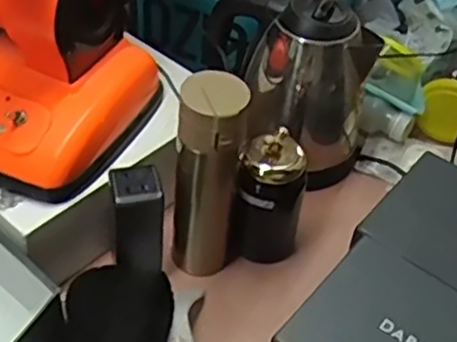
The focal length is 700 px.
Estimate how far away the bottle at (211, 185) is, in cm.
70.6
